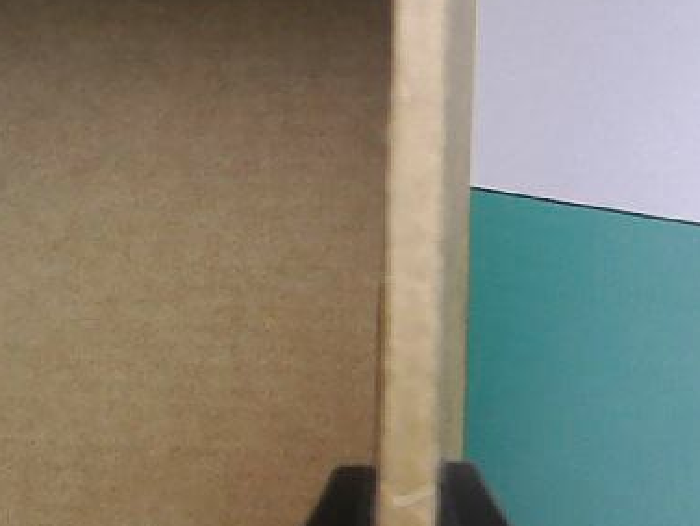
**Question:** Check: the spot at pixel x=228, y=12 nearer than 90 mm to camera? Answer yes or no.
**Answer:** no

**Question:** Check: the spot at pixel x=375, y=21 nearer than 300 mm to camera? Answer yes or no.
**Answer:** yes

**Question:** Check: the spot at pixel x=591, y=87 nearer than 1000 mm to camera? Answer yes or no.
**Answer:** yes

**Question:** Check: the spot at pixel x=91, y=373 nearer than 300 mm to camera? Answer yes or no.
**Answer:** yes

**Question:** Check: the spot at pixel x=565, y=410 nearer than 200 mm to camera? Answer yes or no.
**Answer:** no

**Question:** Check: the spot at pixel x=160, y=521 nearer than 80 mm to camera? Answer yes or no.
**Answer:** no

